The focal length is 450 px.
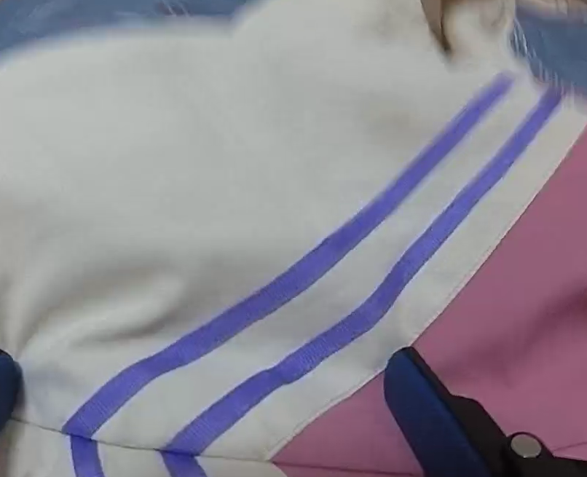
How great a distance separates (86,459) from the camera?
84mm

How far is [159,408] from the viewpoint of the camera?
93 mm

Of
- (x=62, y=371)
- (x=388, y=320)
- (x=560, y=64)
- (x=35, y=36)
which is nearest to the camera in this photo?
(x=62, y=371)

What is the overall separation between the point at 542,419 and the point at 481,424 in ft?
0.131

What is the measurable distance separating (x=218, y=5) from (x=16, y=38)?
21.6 centimetres

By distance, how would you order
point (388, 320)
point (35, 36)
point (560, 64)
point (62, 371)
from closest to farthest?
point (62, 371) → point (388, 320) → point (35, 36) → point (560, 64)

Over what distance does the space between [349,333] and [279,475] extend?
3.9 cm

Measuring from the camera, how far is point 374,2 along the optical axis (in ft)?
0.770

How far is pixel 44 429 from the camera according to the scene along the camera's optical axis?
0.087 meters

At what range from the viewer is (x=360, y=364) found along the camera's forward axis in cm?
10.8

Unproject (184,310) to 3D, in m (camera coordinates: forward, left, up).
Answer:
(0.108, 0.027, -0.018)

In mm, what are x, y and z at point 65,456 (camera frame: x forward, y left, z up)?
(83, 49, -51)

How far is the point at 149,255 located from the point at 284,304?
0.120 feet

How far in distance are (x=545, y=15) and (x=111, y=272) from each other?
2.601 ft

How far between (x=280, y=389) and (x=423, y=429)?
0.035 meters

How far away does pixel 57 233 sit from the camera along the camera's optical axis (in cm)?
10.7

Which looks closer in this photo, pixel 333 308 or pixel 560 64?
pixel 333 308

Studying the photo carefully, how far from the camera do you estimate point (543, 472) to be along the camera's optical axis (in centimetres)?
6.4

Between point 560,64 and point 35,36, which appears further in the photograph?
point 560,64

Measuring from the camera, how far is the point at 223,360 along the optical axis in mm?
104

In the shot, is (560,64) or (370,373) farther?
(560,64)

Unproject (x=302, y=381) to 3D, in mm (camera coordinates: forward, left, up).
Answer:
(103, -3, -34)

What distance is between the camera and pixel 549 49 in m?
0.482
